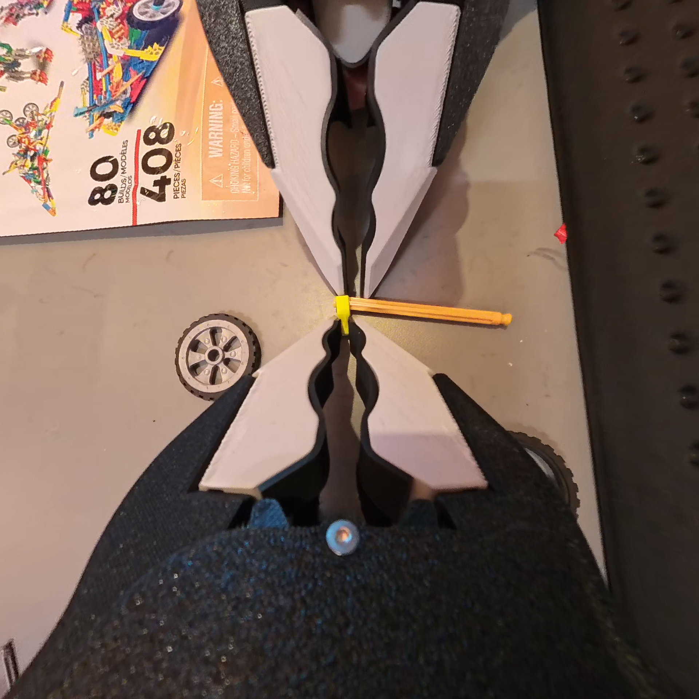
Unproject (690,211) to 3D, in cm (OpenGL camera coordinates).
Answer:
(14.7, 5.9, -12.6)

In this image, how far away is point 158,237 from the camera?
0.176 meters

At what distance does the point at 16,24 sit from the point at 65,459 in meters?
0.302

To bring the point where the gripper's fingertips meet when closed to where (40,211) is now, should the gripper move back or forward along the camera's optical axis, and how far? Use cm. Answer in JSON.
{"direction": "forward", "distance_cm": 2.8}

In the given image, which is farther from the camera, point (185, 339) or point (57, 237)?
point (57, 237)

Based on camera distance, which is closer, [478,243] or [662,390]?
[662,390]

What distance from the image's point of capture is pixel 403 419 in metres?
0.079

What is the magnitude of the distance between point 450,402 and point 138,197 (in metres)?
0.201

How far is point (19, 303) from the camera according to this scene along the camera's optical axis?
0.584 feet

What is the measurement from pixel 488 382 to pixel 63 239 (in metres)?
0.263

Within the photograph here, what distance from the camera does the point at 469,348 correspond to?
0.481 feet

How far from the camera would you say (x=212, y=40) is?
0.300ft

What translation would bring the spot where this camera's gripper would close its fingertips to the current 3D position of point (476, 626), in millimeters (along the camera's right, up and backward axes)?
(18, -55, 110)

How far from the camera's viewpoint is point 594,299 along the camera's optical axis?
0.134 m

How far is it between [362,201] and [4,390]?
0.763 ft

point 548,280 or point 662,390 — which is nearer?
point 662,390

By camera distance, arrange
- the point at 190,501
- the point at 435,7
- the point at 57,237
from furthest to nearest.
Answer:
the point at 57,237 > the point at 435,7 > the point at 190,501

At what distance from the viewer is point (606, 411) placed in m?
0.126

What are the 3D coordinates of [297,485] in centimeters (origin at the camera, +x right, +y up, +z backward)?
(-1.2, -3.1, -6.8)

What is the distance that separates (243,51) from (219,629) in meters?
0.144

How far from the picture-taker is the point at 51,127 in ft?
0.620

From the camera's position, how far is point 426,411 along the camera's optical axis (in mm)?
82

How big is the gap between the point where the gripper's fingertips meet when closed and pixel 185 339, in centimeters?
8.8

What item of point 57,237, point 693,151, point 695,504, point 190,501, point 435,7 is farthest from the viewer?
point 57,237

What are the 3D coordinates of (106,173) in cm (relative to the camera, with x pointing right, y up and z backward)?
(-14.6, 10.6, -17.6)

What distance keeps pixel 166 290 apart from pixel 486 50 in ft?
0.584

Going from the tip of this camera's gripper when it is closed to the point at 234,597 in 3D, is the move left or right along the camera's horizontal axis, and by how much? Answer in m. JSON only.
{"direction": "left", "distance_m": 0.017}
